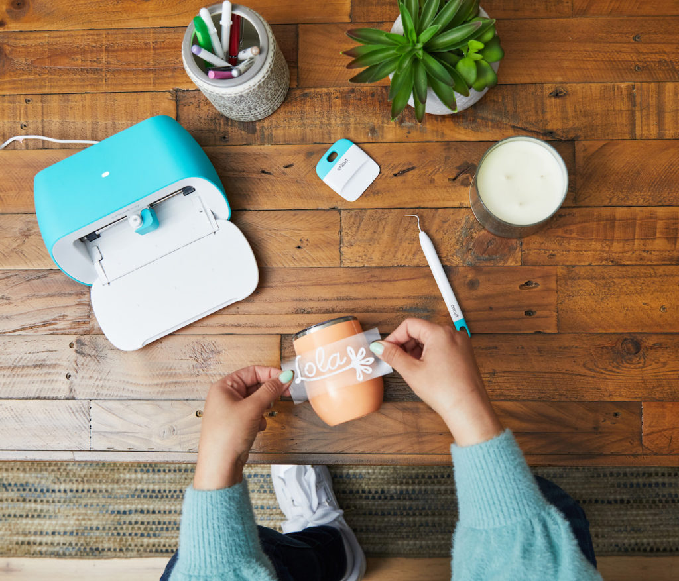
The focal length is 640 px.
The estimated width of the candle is 103 mm.
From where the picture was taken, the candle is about 737 mm away.
